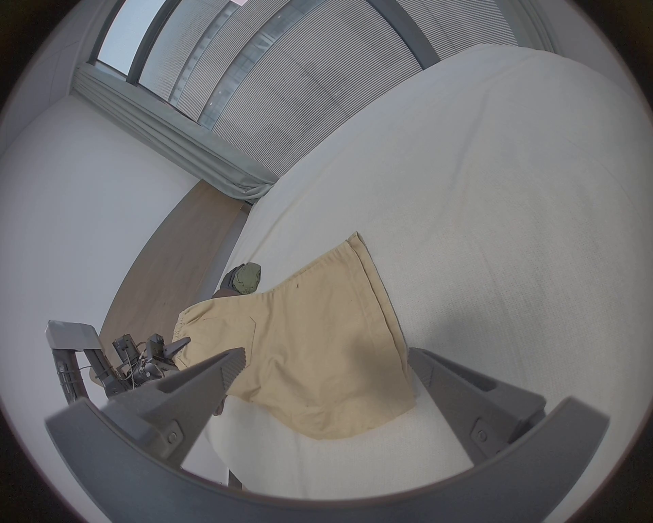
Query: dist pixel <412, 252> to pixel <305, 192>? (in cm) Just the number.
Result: 48.8
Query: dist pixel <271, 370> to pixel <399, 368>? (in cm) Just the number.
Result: 21.3
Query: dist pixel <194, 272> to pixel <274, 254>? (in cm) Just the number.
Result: 71.0
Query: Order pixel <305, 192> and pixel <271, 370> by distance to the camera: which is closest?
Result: pixel <271, 370>
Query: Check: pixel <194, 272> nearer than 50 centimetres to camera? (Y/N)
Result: N
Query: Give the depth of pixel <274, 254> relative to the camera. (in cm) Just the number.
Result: 50.8
